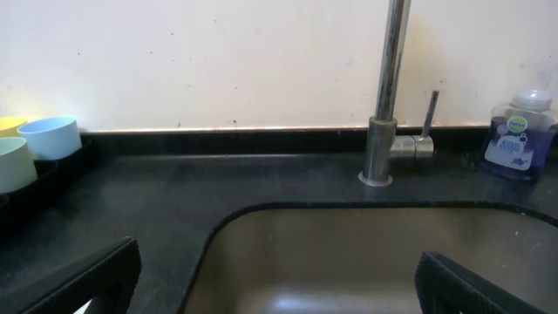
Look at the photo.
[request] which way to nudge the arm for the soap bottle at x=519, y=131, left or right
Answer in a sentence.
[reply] Relative to the end effector, the soap bottle at x=519, y=131 falls on the right.
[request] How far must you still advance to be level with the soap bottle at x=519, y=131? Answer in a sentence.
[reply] The approach-axis offset between the TCP and the soap bottle at x=519, y=131 is 0.292 metres.
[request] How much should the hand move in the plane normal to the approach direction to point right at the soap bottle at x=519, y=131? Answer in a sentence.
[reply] It's 0.321 metres to the right and 0.071 metres down in the gripper's frame.
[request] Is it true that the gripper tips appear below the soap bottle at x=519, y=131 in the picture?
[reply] Yes.
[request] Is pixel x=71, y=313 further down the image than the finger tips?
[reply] Yes.
